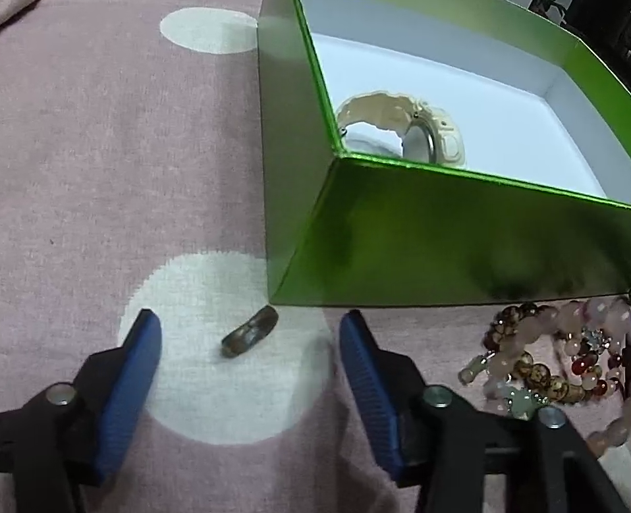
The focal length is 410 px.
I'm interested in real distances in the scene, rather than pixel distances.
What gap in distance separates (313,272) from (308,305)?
23 mm

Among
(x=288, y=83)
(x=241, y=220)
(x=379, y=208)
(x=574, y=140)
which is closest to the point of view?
(x=379, y=208)

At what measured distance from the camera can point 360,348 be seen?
105 mm

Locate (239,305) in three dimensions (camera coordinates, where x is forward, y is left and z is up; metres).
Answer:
(0.137, 0.026, -0.017)

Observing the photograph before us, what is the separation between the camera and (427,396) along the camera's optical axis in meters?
0.083

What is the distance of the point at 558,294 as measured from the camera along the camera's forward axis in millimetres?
175

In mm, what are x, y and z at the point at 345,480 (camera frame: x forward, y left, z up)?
(115, -12, -71)

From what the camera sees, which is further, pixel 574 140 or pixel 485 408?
pixel 574 140

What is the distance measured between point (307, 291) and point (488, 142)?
17.6 cm

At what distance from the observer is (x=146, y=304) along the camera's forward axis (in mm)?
126

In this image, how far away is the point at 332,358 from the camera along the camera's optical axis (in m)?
0.137

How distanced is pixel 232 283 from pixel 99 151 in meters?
0.084

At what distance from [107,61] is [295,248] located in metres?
0.168

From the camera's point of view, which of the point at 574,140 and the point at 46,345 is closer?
the point at 46,345

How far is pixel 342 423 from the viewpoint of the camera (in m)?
0.125

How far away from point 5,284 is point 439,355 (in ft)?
0.530

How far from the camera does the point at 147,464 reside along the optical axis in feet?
0.329

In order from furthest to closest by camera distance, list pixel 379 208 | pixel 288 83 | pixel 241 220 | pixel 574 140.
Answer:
pixel 574 140 → pixel 241 220 → pixel 288 83 → pixel 379 208

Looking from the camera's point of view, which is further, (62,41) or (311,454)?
(62,41)

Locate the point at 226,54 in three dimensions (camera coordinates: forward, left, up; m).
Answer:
(0.214, 0.050, 0.119)

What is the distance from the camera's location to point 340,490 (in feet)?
0.372

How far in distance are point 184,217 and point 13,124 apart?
10.2cm

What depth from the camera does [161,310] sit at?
0.416 ft
